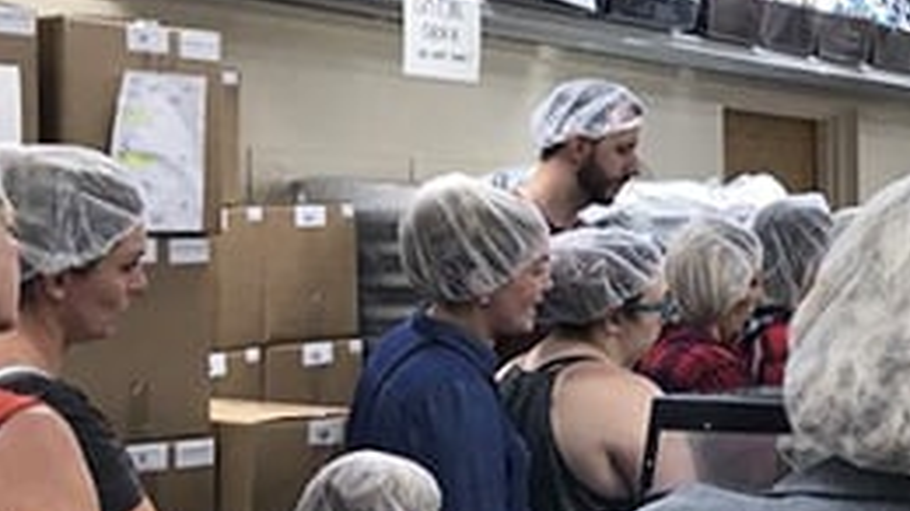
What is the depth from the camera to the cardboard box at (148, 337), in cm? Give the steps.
Opposite edges: (150, 240), (149, 440)
Real size across the view ≈ 34.4 cm
Size in pixels = √((150 - 149)² + (440 - 240)²) = 200 px
Focal length ≈ 1880 px
Distance from the camera = focal length × real size / size in pixels = 1880 × 34.4 / 200 = 323.4 cm
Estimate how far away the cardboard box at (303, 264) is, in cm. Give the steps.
Opposite edges: (303, 203), (303, 340)
Real size across the view ≈ 28.4 cm
Size in pixels = 340 - 203 = 137 px
Distance from the camera = focal length × real size / size in pixels = 1880 × 28.4 / 137 = 389.7 cm
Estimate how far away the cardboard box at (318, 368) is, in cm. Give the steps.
Opposite edges: (259, 370), (361, 370)
Real size across the view ≈ 21.1 cm
Size in pixels = 361 - 259 = 102 px
Distance from the camera = focal length × real size / size in pixels = 1880 × 21.1 / 102 = 388.9 cm
